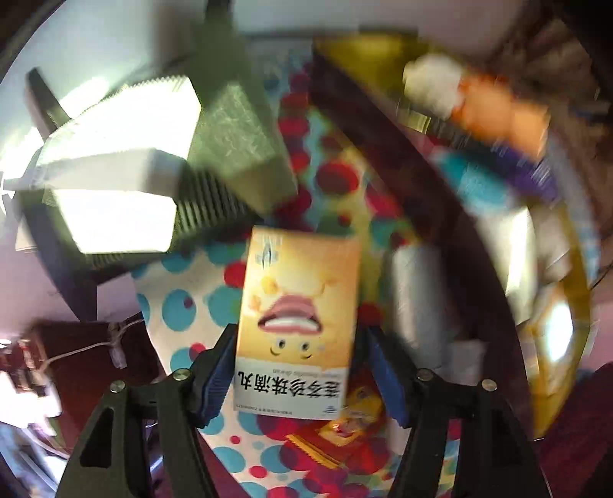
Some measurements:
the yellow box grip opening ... 51mm
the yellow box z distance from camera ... 100mm
